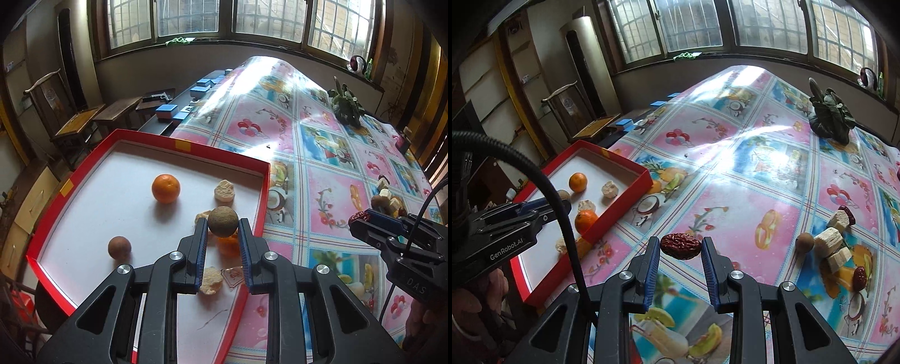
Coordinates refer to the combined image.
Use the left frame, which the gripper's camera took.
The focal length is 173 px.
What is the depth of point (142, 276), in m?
0.066
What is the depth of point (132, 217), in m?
0.182
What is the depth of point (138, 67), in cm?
116.3
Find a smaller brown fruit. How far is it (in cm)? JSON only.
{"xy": [119, 247], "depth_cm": 13.9}
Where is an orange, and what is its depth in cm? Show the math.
Location: (165, 188)
Opposite edges: (165, 173), (165, 204)
Span in pixels = 204 - 173 = 31 px
Real span ≈ 3.4 cm
Distance from the camera = focal length · real span / span in pixels = 173 · 3.4 / 31 = 19.0 cm
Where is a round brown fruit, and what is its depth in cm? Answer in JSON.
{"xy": [222, 222], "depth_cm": 11.4}
